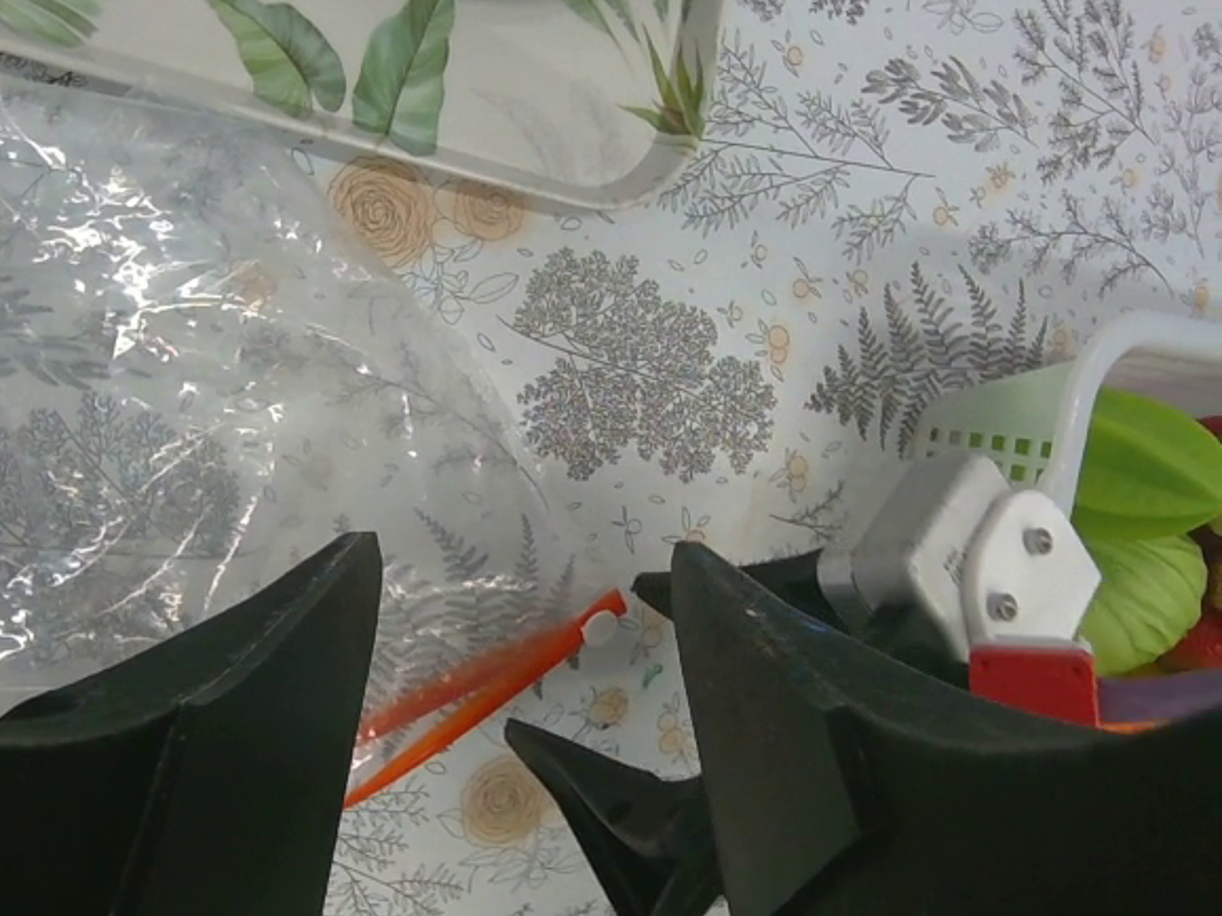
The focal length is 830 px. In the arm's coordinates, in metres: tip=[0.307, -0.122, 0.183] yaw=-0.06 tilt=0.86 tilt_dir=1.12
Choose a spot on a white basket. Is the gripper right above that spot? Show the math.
White basket: at (1026, 421)
Going straight down, the gripper lands at: (342, 463)
Offset right in the picture ≈ 0.240 m
Offset up in the picture ≈ 0.015 m
Picture right, in the arm's axes = (cos(yaw), sin(yaw)) = (cos(-0.06), sin(-0.06)) = (0.998, -0.060)
Picture up, in the arm's axes = (-sin(yaw), cos(yaw)) = (0.060, 0.998)
Move = offset right * picture right + offset up * picture up = 0.240 * (0.998, -0.060) + 0.015 * (0.060, 0.998) = (0.240, 0.001) m
Goal = tip + move = (0.307, -0.122) + (0.240, 0.001) = (0.547, -0.121) m
Distance to move = sqrt(0.240^2 + 0.001^2) = 0.240 m
Lined up (within 0.02 m)? 0.240 >= 0.02, so no
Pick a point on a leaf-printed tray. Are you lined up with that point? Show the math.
Leaf-printed tray: at (543, 83)
Going straight down, the gripper lands at: (342, 463)
Offset right in the picture ≈ 0.073 m
Offset up in the picture ≈ 0.139 m
Picture right, in the arm's axes = (cos(yaw), sin(yaw)) = (cos(-0.06), sin(-0.06)) = (0.998, -0.060)
Picture up, in the arm's axes = (-sin(yaw), cos(yaw)) = (0.060, 0.998)
Move = offset right * picture right + offset up * picture up = 0.073 * (0.998, -0.060) + 0.139 * (0.060, 0.998) = (0.081, 0.134) m
Goal = tip + move = (0.307, -0.122) + (0.081, 0.134) = (0.388, 0.012) m
Distance to move = sqrt(0.081^2 + 0.134^2) = 0.157 m
Lined up (within 0.02 m)? 0.157 >= 0.02, so no
